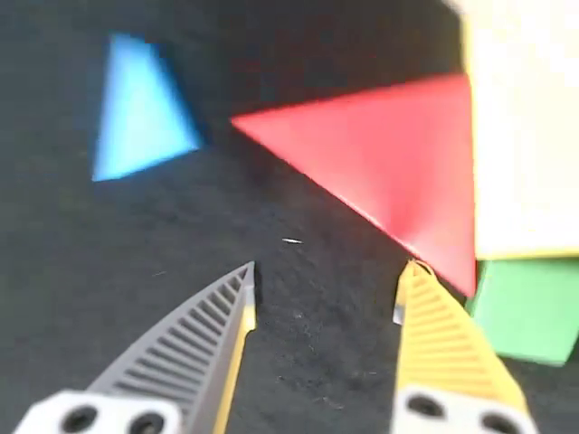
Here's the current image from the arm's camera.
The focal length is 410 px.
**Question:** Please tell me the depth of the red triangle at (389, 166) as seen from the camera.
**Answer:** 13.1 cm.

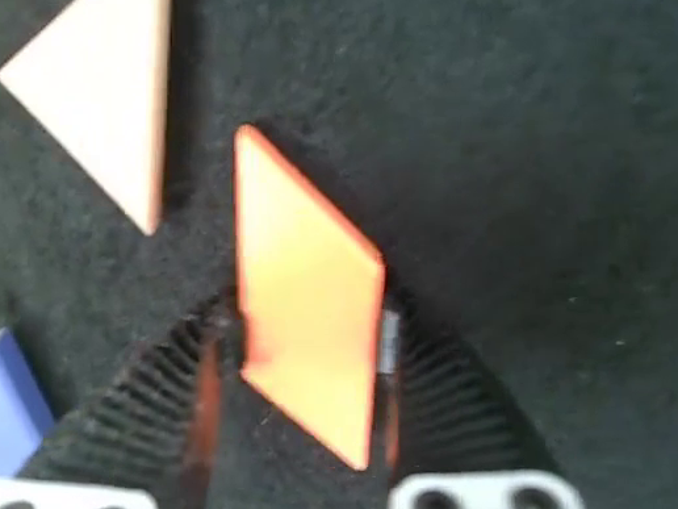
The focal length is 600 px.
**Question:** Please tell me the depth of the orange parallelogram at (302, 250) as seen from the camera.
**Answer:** 10.6 cm.

